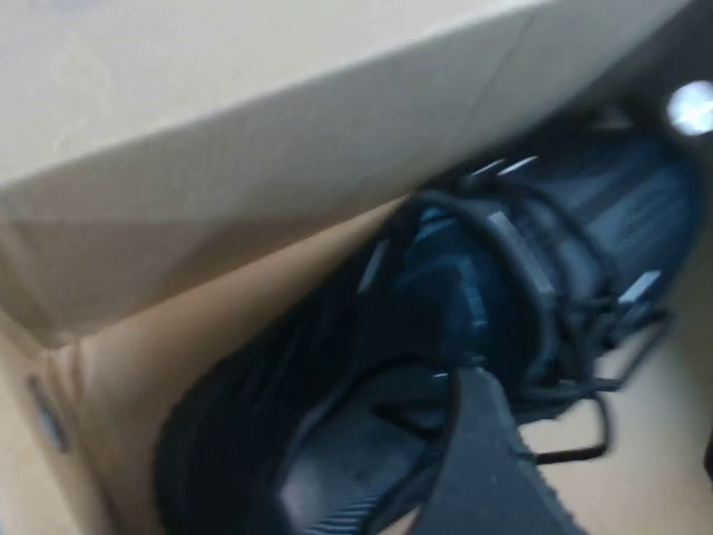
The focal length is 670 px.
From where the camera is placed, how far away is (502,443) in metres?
0.084

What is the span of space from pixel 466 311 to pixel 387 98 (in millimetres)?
76

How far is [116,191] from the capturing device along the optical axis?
0.571 feet

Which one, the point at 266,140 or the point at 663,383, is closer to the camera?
the point at 266,140

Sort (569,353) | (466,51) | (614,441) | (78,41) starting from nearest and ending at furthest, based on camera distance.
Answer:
(78,41) < (466,51) < (569,353) < (614,441)

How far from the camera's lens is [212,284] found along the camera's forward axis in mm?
276

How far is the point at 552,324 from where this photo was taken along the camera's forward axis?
0.760ft

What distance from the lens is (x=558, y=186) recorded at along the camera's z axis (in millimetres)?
264

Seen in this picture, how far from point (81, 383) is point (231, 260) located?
7.4 cm

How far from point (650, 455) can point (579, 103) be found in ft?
0.528

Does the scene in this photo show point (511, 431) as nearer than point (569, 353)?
Yes

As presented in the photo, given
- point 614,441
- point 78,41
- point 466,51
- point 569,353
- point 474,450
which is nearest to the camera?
point 474,450

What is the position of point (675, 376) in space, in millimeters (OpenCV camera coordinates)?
(150, 43, 316)

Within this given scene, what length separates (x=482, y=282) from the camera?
23.4 centimetres

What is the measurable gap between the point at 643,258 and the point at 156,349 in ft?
0.637

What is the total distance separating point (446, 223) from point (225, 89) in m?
0.102

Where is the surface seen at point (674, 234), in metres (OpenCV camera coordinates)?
(0.132, -0.020, 0.280)

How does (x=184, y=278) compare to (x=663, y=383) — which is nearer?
(x=184, y=278)

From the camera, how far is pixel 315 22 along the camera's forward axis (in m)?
0.189

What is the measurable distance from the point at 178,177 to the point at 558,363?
14.2cm

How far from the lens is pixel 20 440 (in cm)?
14.6

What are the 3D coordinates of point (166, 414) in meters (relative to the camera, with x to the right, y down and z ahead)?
(-0.071, 0.051, 0.261)

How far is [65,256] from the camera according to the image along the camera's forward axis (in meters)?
0.191
